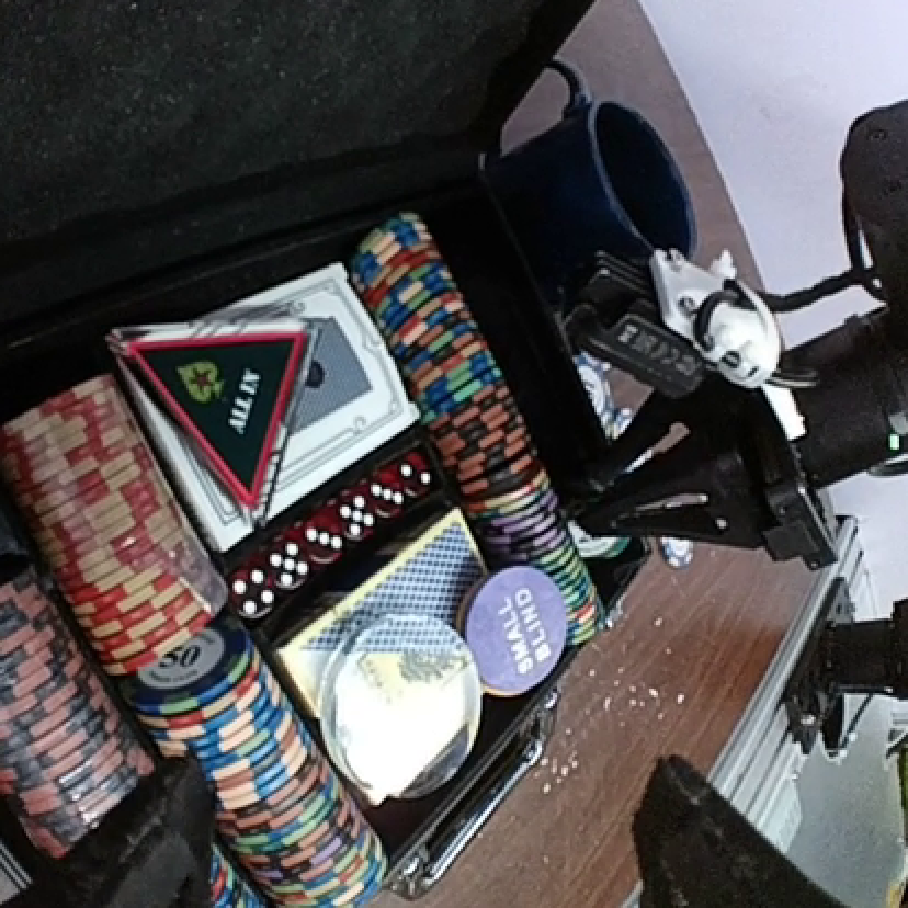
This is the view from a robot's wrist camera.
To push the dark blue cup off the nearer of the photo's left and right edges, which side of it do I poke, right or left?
left

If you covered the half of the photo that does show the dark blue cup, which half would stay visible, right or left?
left

